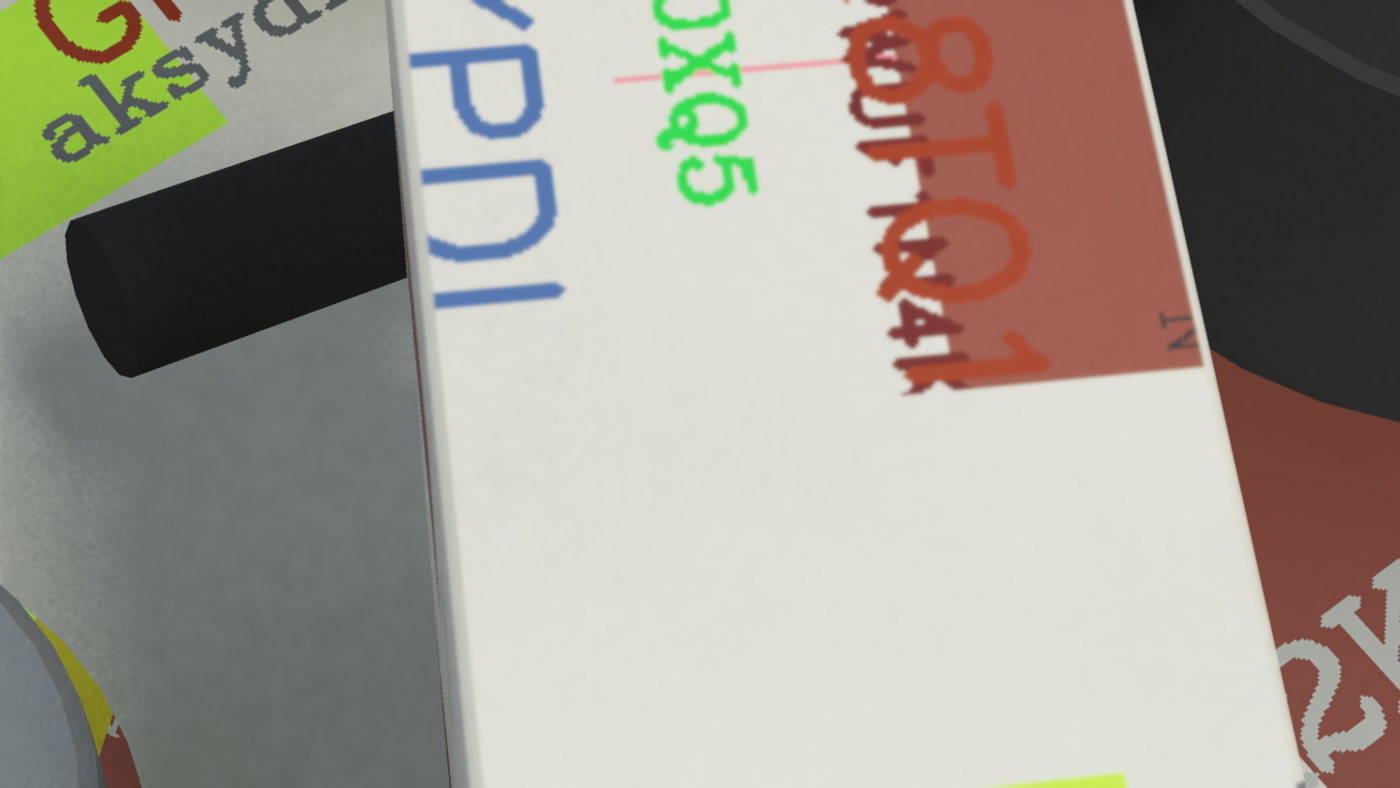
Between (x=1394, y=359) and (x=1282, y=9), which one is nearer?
(x=1394, y=359)

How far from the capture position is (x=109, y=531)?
540 mm

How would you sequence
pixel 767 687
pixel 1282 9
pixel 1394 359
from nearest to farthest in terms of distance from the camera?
pixel 767 687 → pixel 1394 359 → pixel 1282 9

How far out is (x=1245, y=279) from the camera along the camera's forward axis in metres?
0.54

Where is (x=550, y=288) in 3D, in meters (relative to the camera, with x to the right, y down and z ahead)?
(-0.010, -0.007, 0.223)

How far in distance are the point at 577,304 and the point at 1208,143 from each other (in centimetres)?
30.8

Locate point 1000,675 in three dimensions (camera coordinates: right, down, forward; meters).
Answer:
(0.019, 0.018, 0.211)

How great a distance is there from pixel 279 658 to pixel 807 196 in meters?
0.32

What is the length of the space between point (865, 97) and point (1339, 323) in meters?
0.32

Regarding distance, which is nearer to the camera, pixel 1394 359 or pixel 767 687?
pixel 767 687

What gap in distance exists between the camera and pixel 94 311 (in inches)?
17.08

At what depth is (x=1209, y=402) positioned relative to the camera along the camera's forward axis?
0.22m

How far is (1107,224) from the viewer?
0.23m

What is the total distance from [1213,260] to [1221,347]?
0.083 feet

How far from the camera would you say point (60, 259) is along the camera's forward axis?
563 mm

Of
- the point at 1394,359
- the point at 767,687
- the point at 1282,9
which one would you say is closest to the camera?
the point at 767,687

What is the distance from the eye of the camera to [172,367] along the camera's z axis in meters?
0.55

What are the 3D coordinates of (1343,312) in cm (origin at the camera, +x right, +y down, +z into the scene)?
(10.4, -1.3, 53.2)

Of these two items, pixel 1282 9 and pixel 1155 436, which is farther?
pixel 1282 9

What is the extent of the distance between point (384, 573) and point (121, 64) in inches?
4.31

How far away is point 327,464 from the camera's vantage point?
547 millimetres

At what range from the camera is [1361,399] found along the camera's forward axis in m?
0.56

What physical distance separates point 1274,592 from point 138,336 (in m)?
0.21
